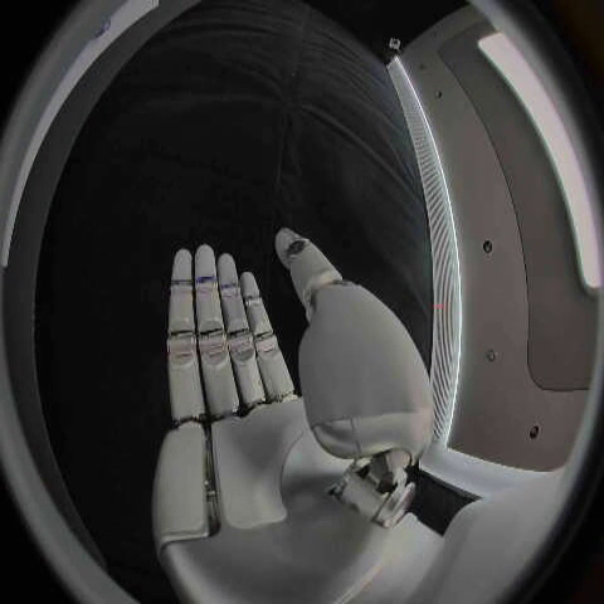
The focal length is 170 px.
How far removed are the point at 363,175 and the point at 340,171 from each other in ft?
0.45

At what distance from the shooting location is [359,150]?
0.66 metres

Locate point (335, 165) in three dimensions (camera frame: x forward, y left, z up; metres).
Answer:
(0.603, -0.157, 0.450)

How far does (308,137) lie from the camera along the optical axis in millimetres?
561

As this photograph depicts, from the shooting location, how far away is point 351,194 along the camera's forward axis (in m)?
0.63

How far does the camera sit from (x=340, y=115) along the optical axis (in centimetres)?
63.3

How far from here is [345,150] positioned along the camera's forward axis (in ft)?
2.07

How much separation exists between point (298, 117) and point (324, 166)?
21.3 centimetres

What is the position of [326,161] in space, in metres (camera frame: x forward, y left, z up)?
(0.587, -0.117, 0.450)

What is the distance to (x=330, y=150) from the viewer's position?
1.962ft

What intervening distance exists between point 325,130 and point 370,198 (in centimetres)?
31.8

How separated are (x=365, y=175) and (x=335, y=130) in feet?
0.72

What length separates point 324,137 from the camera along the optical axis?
589 mm

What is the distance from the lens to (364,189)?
660mm

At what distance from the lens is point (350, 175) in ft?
2.07

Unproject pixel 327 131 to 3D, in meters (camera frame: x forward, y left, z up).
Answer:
(0.598, -0.134, 0.602)

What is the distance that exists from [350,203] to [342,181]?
8.0 centimetres

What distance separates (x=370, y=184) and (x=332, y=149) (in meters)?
0.22
